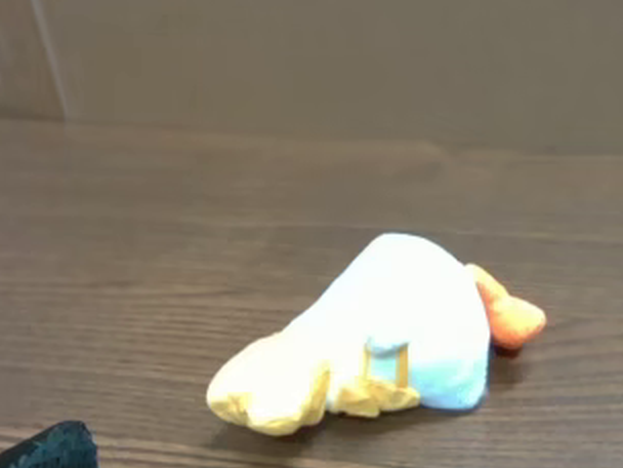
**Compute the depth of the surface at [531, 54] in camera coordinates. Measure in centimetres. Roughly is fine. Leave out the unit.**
54

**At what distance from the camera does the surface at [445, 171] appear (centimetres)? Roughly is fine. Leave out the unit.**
56

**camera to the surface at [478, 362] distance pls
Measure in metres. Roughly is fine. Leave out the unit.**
0.31

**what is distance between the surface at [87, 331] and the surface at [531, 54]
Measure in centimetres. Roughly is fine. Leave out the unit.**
40

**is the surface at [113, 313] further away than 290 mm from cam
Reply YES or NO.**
YES.

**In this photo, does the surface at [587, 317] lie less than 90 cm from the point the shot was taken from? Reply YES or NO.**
YES.

